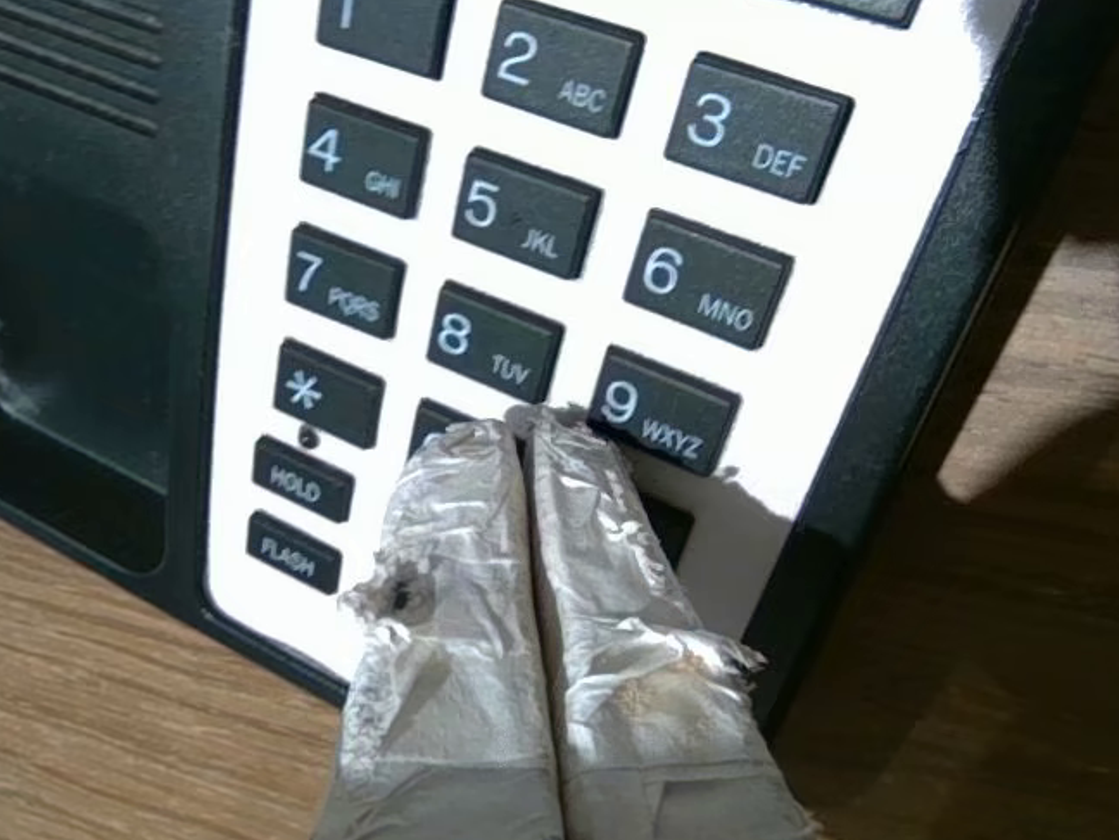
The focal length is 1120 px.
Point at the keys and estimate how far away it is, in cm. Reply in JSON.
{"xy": [505, 177], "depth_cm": 11.3}
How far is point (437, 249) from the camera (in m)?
0.120
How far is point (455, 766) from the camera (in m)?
0.084
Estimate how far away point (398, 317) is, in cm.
12.6
